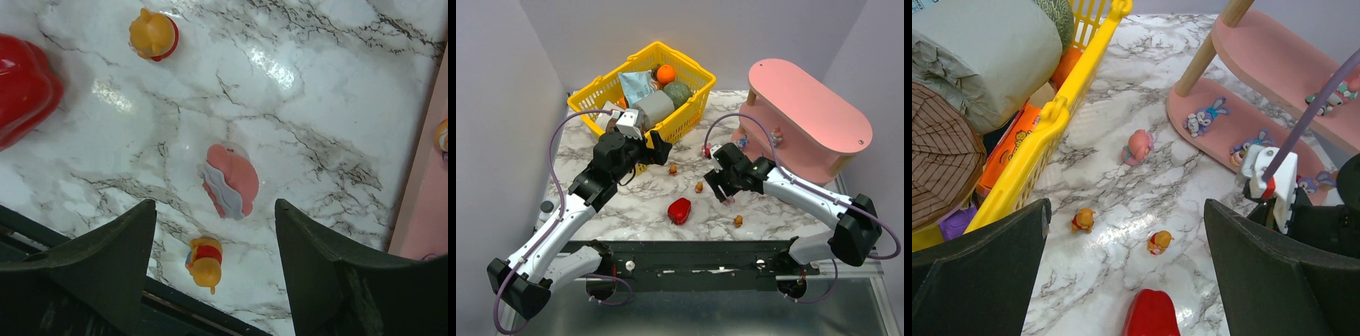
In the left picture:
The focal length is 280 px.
far object the pink-and-white toy at (230, 179) vs the orange toy at (208, 261) ... The orange toy
the point at (356, 112) camera depth ... 227 millimeters
lens-to-point at (281, 13) distance ... 195 millimeters
the point at (192, 30) or the point at (18, 235) in front ... The point at (192, 30)
